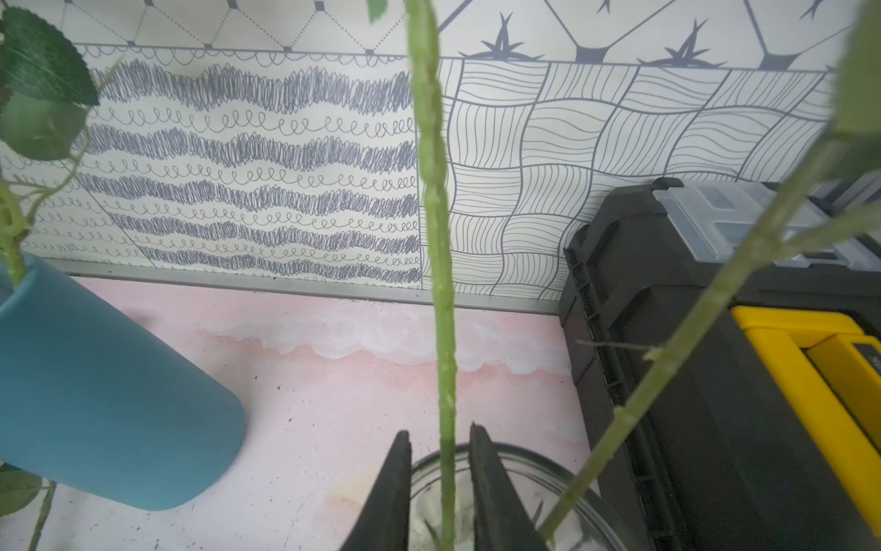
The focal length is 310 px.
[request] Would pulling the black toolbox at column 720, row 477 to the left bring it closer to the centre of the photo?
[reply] yes
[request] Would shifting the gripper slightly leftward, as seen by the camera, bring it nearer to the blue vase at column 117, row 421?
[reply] yes
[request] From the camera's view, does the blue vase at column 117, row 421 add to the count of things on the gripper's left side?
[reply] yes
